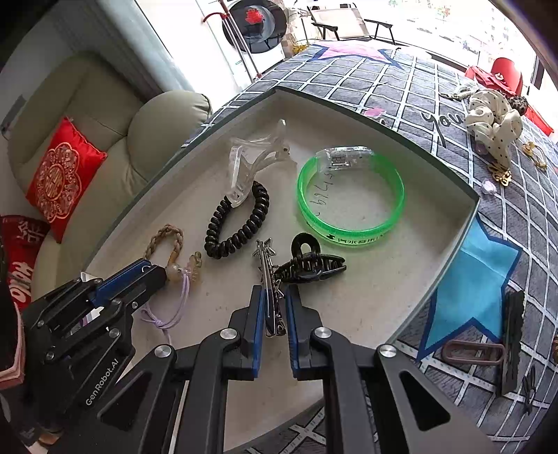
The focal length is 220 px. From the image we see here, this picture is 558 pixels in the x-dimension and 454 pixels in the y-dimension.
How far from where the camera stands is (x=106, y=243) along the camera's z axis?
0.170m

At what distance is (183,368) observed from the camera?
0.063 m

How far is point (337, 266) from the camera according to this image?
12.4 centimetres

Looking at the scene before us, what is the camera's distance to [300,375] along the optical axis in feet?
0.218

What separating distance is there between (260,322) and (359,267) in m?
0.072

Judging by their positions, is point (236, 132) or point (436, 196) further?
point (236, 132)

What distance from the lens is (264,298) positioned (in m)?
0.112

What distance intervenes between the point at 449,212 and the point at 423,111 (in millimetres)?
146

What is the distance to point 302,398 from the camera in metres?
0.103

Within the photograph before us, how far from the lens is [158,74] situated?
1.788 feet

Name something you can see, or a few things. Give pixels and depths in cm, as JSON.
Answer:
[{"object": "silver star hair clip", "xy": [270, 279], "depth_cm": 12.9}, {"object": "beige tray", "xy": [384, 147], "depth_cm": 13.2}]

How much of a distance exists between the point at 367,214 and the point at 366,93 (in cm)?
17.3

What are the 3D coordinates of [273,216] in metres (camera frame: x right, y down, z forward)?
(0.000, -0.016, 0.155)

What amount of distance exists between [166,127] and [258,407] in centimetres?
52.8

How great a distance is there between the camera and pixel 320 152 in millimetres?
147

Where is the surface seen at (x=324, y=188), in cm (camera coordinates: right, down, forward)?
(3.8, -3.7, 15.3)

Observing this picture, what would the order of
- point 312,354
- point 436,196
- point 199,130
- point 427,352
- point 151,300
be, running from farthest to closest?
point 199,130, point 151,300, point 436,196, point 427,352, point 312,354
